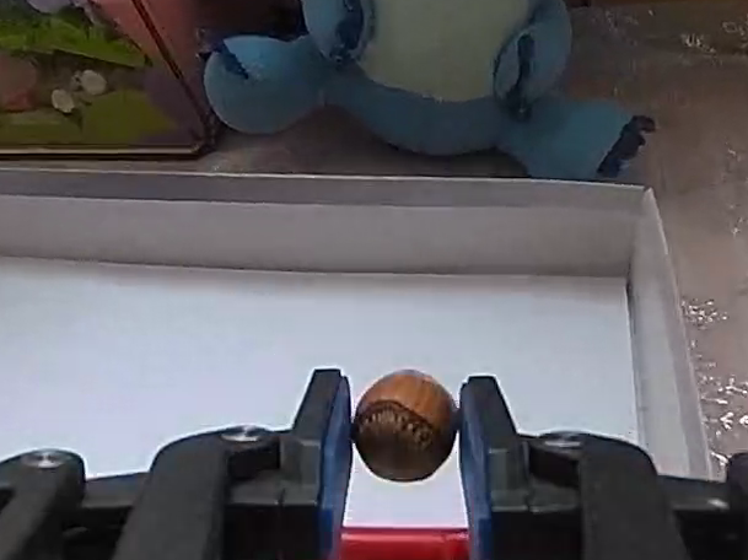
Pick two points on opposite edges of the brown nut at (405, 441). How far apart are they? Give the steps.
True size: about 1.7 cm
Edge pixels: (405, 371), (405, 483)
Apparent size = 483 - 371 = 112 px
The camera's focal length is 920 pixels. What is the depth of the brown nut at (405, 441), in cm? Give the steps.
Distance = focal length * true size / apparent size = 920 * 1.7 / 112 = 14.0 cm
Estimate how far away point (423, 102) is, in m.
0.309
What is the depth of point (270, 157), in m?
0.342
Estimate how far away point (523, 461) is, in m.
0.101
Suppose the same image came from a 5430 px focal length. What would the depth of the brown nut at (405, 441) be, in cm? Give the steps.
Distance = focal length * true size / apparent size = 5430 * 1.7 / 112 = 82.4 cm
